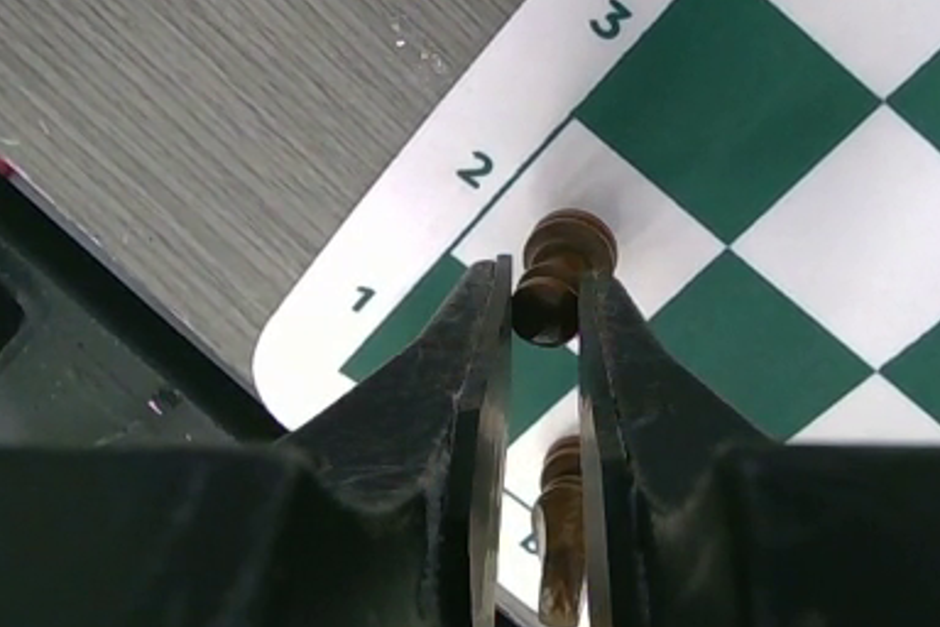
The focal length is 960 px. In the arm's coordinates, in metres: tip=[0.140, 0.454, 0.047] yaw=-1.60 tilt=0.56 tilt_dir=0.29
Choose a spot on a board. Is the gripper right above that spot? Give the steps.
Board: at (931, 69)
Where the gripper would land: (544, 293)
Offset right in the image ≈ 0.057 m
Offset up in the image ≈ 0.032 m
Image right, in the arm's axes = (cos(yaw), sin(yaw)) = (cos(-1.60), sin(-1.60)) = (-0.029, -1.000)
Image up, in the arm's axes = (-sin(yaw), cos(yaw)) = (1.000, -0.029)
Move = offset right × image right + offset up × image up = 0.057 × (-0.029, -1.000) + 0.032 × (1.000, -0.029) = (0.030, -0.058) m
Target = tip + move = (0.140, 0.454) + (0.030, -0.058) = (0.170, 0.396) m
Length of the move = √(0.030² + (-0.058)²) = 0.065 m
Lined up (within 0.02 m)? 0.065 ≥ 0.02, so no
